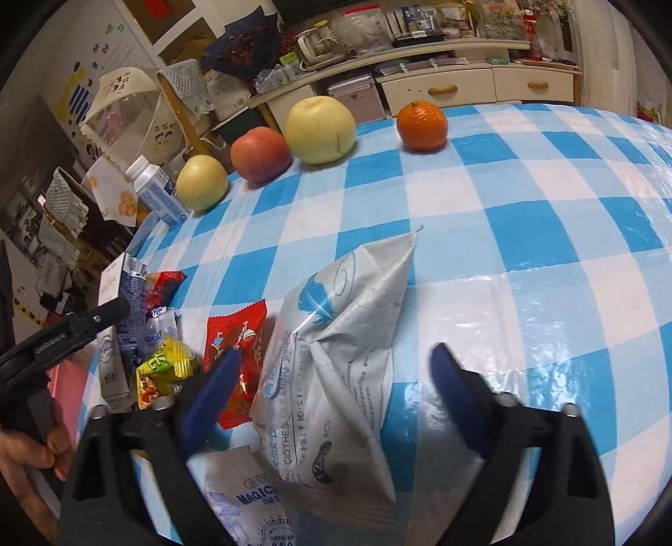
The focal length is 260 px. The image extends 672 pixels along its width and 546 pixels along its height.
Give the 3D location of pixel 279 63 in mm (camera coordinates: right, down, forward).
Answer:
(-298, -1095, 955)

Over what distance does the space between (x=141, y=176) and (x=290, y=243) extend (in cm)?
29.2

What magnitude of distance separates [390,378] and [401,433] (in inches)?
1.14

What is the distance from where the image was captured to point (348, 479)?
82 millimetres

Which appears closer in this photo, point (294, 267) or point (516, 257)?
point (516, 257)

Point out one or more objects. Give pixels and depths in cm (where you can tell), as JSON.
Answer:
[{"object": "red snack packet", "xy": [237, 349]}, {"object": "yellow wrapper", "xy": [168, 370], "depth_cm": 13.0}, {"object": "grey wipes bag", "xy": [336, 357], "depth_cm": 10.2}, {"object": "white sachet", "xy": [248, 500]}]

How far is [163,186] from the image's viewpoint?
31.3cm

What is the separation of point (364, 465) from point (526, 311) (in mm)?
110

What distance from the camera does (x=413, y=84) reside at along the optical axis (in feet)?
2.91

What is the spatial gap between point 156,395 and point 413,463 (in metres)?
0.15

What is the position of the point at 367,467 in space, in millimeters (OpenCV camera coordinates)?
(11, 74, 81)

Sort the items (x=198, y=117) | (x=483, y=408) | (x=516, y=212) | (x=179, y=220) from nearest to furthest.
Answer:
(x=483, y=408)
(x=516, y=212)
(x=179, y=220)
(x=198, y=117)

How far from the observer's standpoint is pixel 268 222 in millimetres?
247

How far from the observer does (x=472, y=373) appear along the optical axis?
7.9cm

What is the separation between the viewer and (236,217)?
0.925 feet

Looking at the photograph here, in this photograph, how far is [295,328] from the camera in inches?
3.93

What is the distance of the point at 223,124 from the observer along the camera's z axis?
1.18 m

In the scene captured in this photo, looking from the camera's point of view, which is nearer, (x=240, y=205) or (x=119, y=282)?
(x=119, y=282)
